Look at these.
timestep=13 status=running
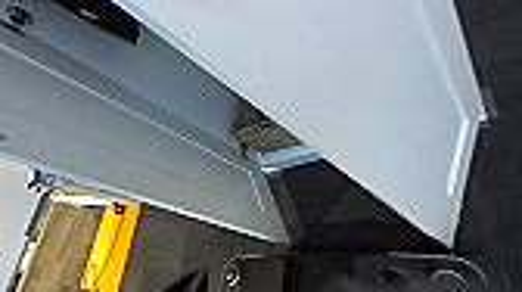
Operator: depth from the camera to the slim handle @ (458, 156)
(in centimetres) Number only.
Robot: 64.9
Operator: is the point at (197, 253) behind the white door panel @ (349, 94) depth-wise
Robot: Yes
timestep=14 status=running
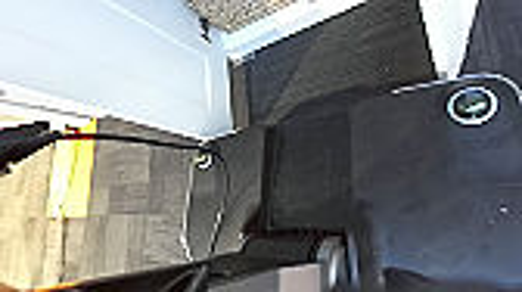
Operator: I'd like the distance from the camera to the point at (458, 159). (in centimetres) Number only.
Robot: 38.7
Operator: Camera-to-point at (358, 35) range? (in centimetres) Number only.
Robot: 80.1
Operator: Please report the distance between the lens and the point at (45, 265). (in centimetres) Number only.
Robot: 168.6
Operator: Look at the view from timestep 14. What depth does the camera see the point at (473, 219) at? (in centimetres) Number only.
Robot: 35.8
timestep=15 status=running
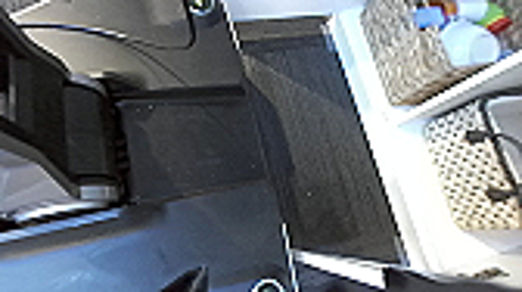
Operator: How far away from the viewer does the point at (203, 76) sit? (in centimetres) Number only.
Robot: 50.8
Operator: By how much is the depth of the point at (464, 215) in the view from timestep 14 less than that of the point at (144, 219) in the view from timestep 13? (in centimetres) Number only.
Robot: 136.2
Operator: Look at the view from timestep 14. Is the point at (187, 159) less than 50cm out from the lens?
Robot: No
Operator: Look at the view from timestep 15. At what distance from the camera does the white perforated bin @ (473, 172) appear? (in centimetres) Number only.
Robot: 63.9
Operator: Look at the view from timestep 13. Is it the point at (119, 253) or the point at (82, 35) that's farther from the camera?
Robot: point at (119, 253)
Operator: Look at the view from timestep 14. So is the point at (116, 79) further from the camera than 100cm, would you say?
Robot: No
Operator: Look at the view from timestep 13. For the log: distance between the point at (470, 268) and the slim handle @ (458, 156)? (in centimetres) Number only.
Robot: 27.8
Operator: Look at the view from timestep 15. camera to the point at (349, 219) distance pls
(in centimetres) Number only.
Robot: 76.8
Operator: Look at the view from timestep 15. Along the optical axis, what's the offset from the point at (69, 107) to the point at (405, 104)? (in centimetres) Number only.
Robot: 41.7
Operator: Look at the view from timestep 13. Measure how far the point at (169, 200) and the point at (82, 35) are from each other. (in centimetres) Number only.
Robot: 52.4
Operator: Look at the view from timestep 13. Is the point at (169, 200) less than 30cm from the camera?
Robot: No
